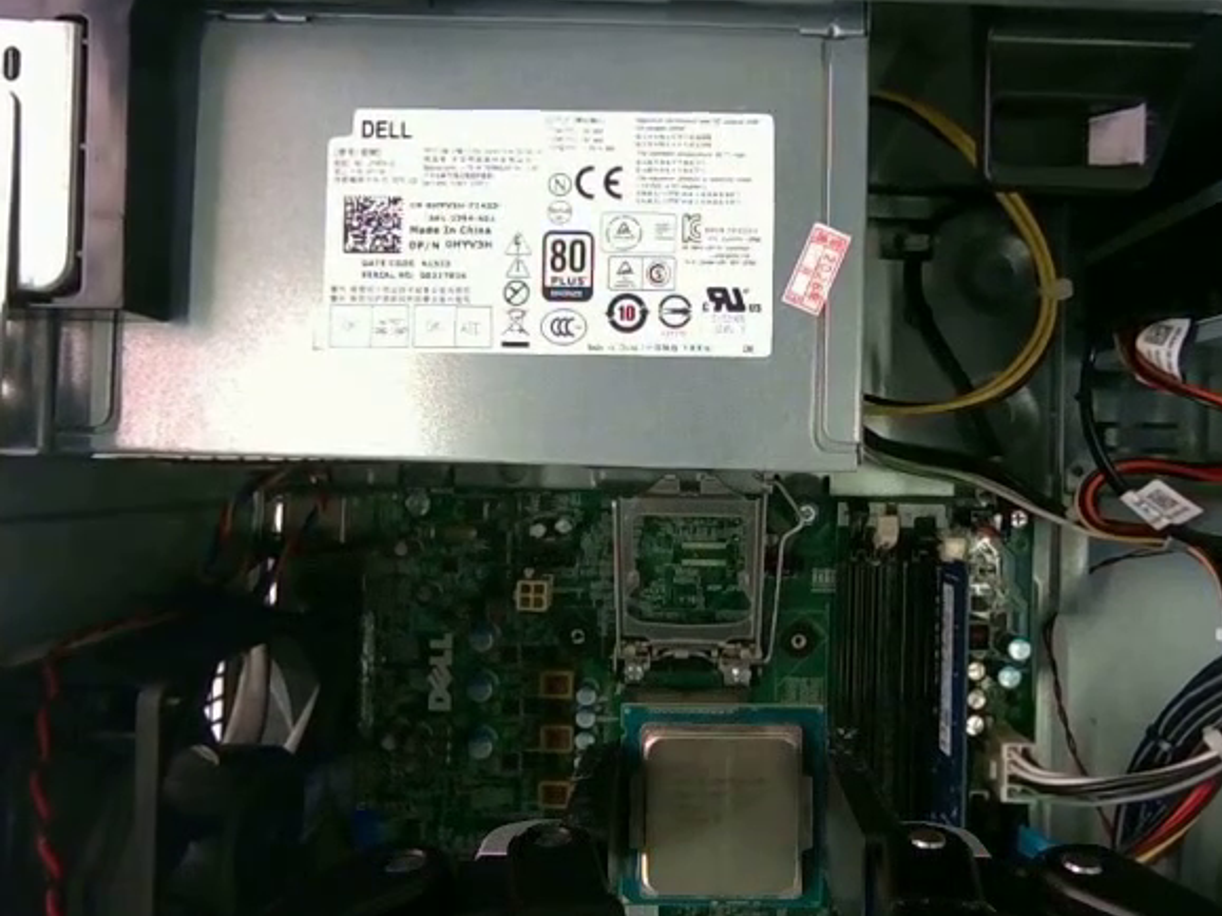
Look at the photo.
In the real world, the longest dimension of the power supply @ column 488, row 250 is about 11.5 cm.
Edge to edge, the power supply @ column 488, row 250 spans 7.9 cm.
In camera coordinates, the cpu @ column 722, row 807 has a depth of 15.3 cm.
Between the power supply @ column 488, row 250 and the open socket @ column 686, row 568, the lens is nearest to the power supply.
